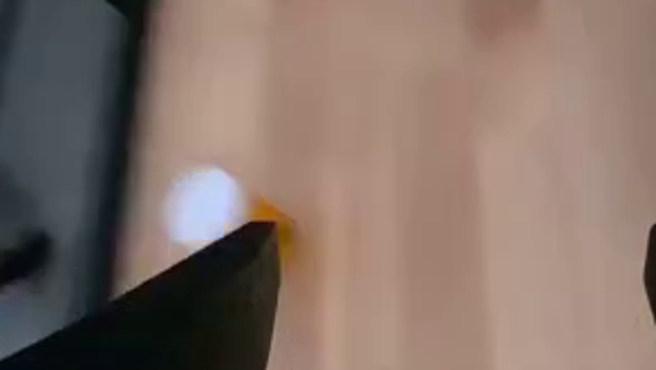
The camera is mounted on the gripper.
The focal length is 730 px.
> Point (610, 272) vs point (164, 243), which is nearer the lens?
point (610, 272)
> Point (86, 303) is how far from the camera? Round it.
approx. 47 centimeters
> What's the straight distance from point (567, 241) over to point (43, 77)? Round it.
approx. 191 centimeters
